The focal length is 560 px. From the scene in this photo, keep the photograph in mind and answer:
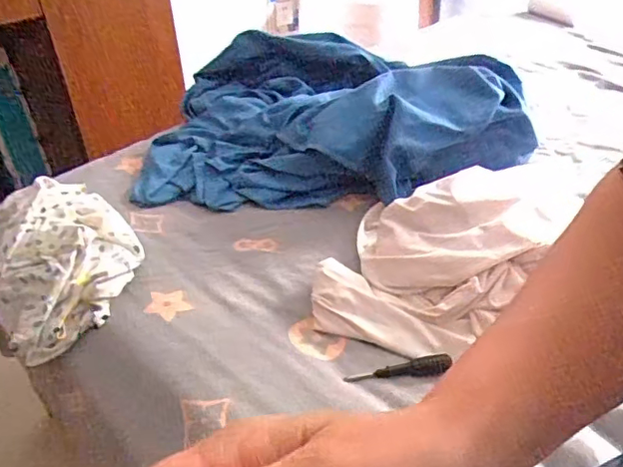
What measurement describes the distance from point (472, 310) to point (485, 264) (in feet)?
0.158

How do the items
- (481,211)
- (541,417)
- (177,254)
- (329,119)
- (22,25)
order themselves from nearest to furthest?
(541,417) → (481,211) → (177,254) → (329,119) → (22,25)

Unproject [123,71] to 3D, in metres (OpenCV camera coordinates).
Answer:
(-0.493, -0.425, 1.460)

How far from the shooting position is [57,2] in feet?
3.990

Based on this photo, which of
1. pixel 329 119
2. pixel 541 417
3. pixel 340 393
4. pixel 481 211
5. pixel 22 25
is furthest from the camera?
pixel 22 25

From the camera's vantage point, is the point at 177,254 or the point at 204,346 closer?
the point at 204,346

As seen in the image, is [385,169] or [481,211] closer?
[481,211]

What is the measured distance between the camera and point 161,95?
160.1cm

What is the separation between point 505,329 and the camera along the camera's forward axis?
0.219m

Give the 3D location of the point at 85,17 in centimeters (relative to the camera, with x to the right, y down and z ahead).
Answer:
(-51.8, -49.5, 127.6)

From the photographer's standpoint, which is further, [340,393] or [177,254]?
[177,254]

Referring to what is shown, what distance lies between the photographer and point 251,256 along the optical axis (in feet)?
2.203

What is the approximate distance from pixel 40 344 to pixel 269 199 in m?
0.336

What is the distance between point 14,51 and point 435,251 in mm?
1191

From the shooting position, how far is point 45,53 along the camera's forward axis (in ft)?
4.393

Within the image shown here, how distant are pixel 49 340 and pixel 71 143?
114.2 centimetres

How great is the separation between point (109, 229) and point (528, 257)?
469mm

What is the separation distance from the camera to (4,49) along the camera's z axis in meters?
1.290

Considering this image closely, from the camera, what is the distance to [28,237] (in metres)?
0.633

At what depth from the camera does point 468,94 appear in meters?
0.747

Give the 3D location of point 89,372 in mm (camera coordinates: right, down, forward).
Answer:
(-222, 139, 556)

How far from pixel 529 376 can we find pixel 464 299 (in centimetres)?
36.4

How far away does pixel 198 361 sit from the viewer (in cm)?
54.3
